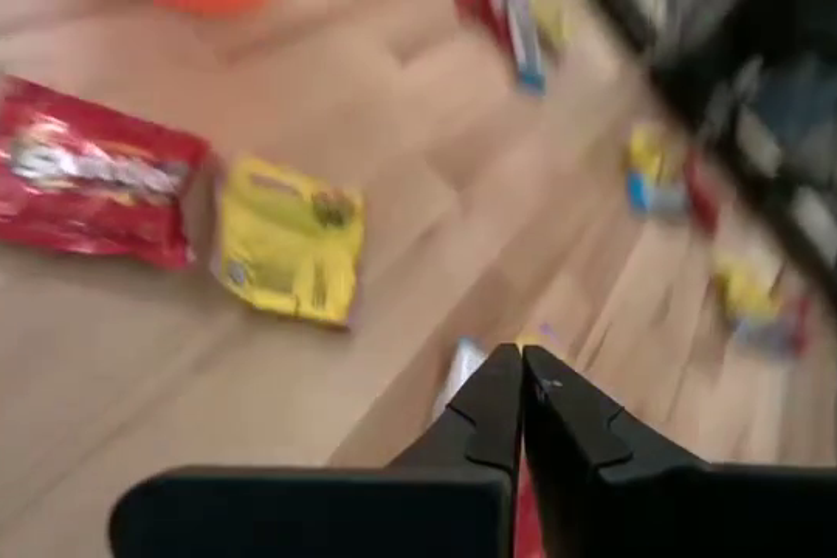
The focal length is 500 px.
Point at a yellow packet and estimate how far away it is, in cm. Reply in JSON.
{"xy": [290, 241], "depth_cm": 24.2}
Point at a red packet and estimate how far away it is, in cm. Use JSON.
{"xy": [89, 171], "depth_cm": 19.9}
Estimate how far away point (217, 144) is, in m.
0.246
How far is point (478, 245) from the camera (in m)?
0.324
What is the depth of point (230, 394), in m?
0.209
